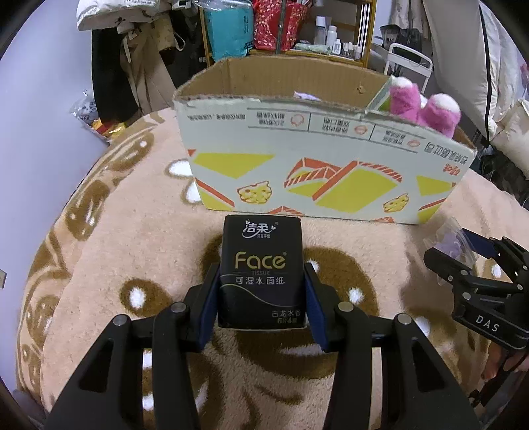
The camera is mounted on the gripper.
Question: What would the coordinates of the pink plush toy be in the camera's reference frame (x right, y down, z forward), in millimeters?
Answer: (109, -86, 108)

